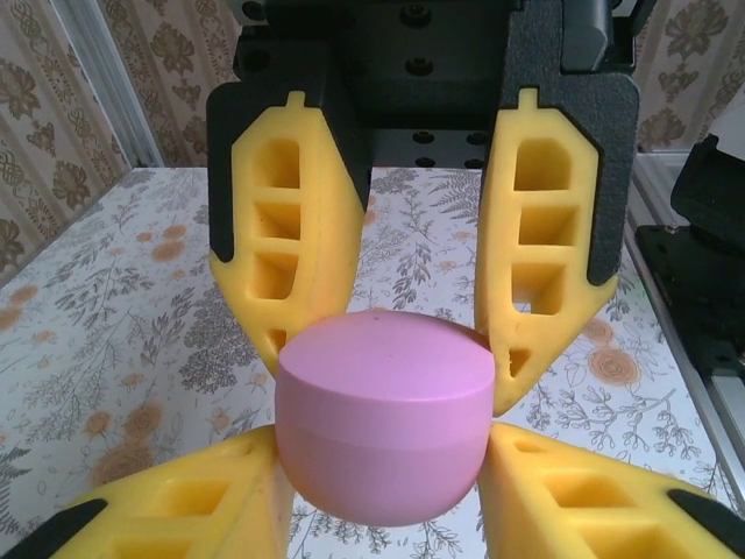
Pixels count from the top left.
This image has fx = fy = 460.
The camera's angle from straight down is 49 degrees.
